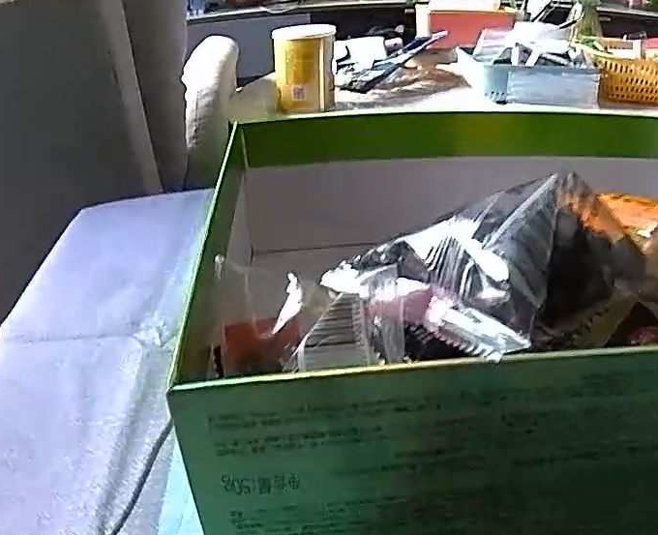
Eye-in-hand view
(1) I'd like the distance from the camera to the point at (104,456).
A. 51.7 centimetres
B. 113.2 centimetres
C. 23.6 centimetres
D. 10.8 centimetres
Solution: C
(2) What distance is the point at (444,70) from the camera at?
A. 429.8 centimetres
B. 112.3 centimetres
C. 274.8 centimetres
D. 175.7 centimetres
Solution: B
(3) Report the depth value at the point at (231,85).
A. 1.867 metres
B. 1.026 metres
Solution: B
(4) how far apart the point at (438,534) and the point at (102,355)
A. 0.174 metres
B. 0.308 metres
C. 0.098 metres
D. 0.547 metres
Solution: A
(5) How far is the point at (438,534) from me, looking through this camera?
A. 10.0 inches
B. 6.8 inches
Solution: B
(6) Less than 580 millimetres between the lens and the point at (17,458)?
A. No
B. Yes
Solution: B
